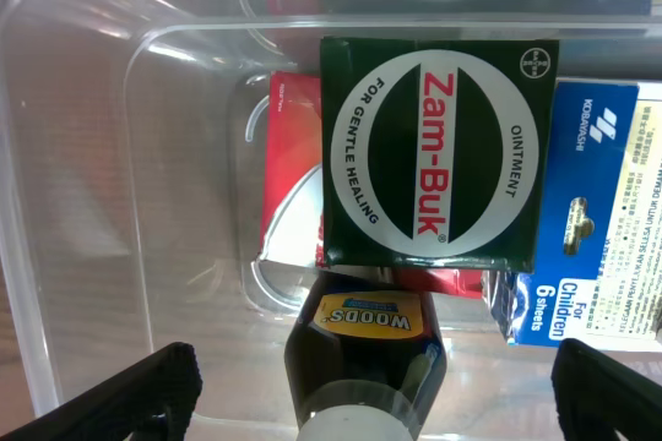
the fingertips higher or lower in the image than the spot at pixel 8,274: Lower.
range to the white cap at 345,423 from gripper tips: 1.4 centimetres.
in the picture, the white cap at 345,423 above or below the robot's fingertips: Below.
